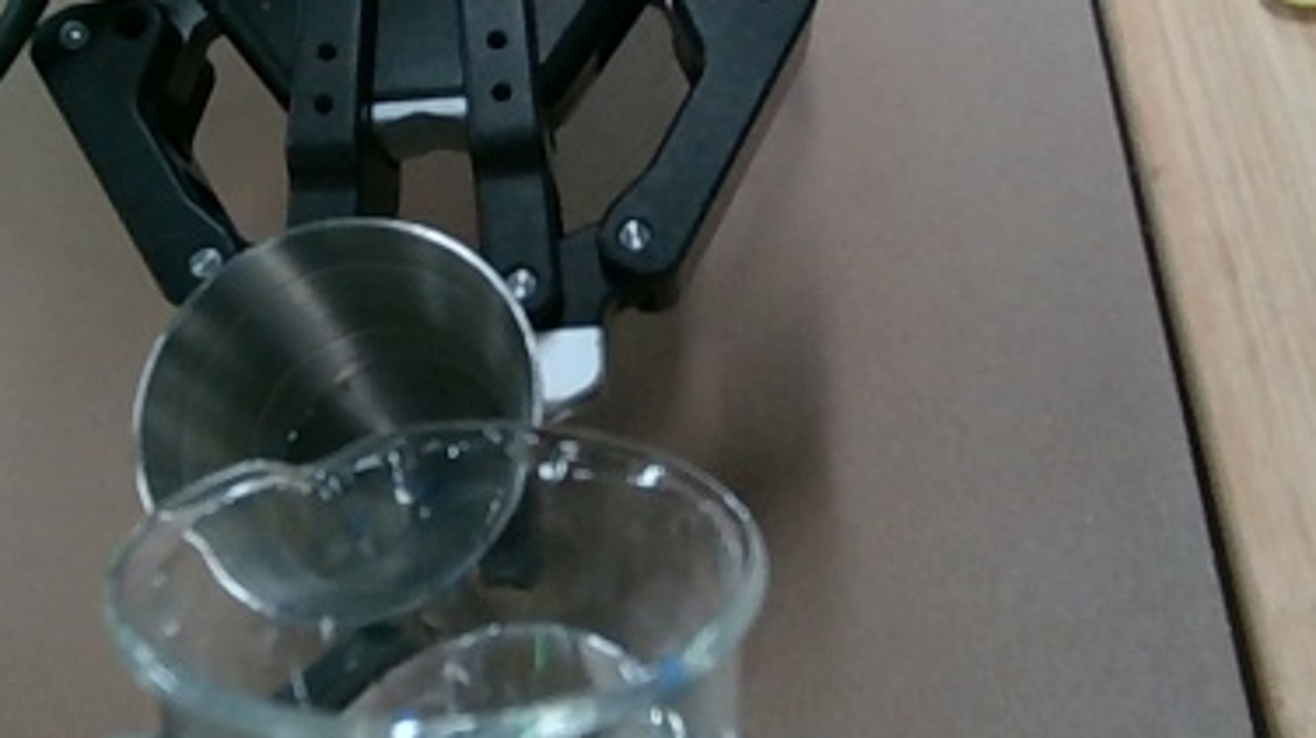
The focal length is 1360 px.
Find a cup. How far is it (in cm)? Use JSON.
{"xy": [435, 652], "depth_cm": 14.1}
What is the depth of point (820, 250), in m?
0.313
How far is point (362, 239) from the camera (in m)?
0.176
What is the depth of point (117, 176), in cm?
22.2
